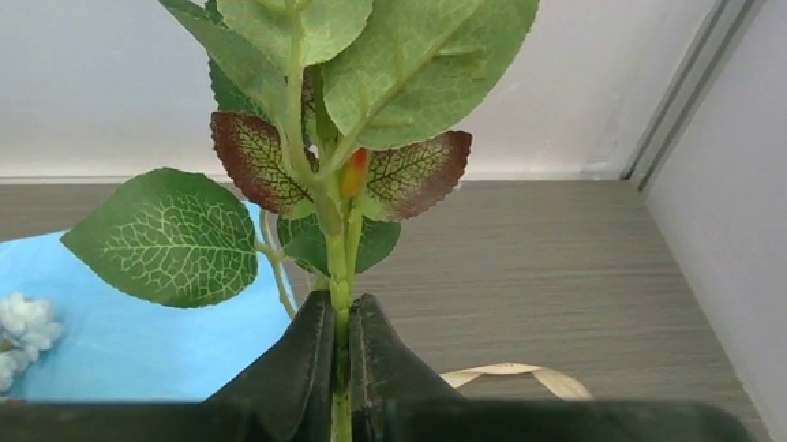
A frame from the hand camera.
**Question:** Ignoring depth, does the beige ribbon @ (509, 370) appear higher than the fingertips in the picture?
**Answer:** No.

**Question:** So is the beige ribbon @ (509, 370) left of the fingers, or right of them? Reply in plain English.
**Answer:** Right for the beige ribbon @ (509, 370).

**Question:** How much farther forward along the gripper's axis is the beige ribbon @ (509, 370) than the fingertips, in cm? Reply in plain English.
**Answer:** Roughly 17.6 cm.

